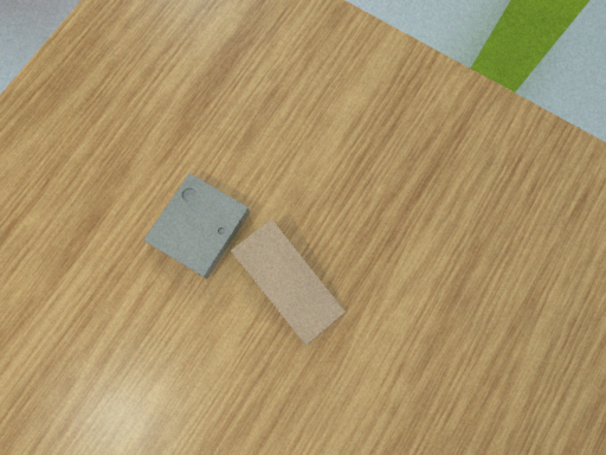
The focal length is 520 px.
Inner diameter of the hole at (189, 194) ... 0.017 meters
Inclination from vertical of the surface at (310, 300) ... 78 deg
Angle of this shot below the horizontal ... 76 deg
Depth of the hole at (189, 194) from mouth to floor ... 0.004 meters
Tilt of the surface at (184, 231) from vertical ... 90 deg
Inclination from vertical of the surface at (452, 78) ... 90 deg
